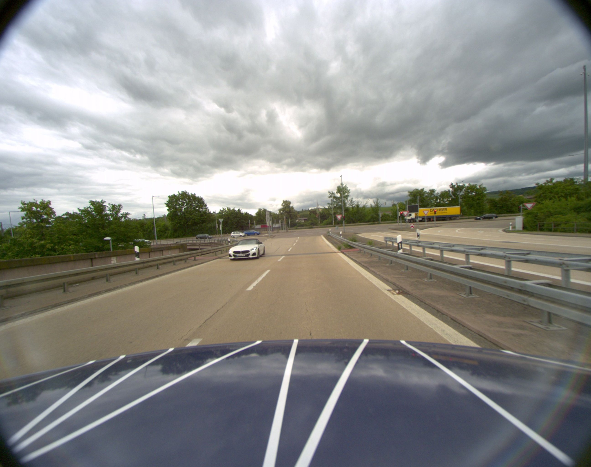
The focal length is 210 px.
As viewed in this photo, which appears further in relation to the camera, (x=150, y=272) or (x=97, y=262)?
(x=150, y=272)

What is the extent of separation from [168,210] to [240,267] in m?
74.0

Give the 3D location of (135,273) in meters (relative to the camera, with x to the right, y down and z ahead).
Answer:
(-6.64, 1.54, 8.57)

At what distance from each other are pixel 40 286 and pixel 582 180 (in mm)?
61490

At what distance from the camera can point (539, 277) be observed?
5.48 metres

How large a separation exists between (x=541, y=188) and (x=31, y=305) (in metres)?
53.3

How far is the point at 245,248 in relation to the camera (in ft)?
42.9

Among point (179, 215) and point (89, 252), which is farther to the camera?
point (179, 215)

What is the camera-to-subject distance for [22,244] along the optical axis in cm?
2240

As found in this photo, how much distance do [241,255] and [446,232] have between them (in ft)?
88.0

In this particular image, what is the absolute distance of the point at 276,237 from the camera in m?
41.3

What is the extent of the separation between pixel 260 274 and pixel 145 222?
87.0m

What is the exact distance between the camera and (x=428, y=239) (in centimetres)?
1925

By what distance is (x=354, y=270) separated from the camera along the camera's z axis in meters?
8.17

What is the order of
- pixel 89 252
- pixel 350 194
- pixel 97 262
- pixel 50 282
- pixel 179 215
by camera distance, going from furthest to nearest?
pixel 179 215
pixel 350 194
pixel 89 252
pixel 97 262
pixel 50 282

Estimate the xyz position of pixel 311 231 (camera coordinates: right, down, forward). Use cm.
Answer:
(342, -93, 4926)

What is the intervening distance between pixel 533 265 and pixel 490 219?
59219mm

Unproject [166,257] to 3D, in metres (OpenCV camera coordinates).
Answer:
(-7.63, 1.27, 12.14)

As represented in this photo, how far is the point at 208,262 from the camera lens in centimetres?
1355

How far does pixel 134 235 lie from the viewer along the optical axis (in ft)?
110

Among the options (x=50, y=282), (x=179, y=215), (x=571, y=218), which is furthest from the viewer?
(x=179, y=215)

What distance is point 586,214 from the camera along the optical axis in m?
20.4

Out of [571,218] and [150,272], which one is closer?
[150,272]
